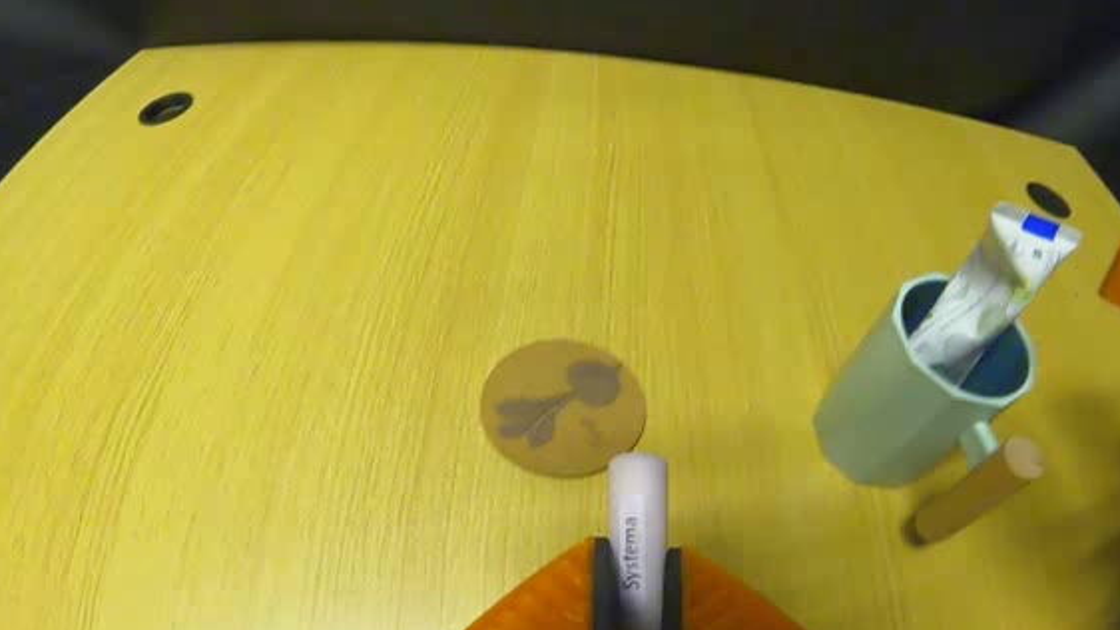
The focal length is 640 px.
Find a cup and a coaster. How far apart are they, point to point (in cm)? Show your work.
Cup: at (899, 419), depth ≈ 27.2 cm
Coaster: at (562, 403), depth ≈ 32.0 cm
Gap in the image plane ≈ 15.9 cm
Depth gap = 32.0 − 27.2 = 4.8 cm
Total distance = √(gap in the image plane² + depth gap²) = √(15.9² + 4.8²) = 16.6 cm
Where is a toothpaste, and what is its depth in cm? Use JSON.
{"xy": [989, 314], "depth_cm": 25.6}
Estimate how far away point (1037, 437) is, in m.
0.352
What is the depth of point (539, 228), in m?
0.420
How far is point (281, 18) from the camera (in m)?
0.510
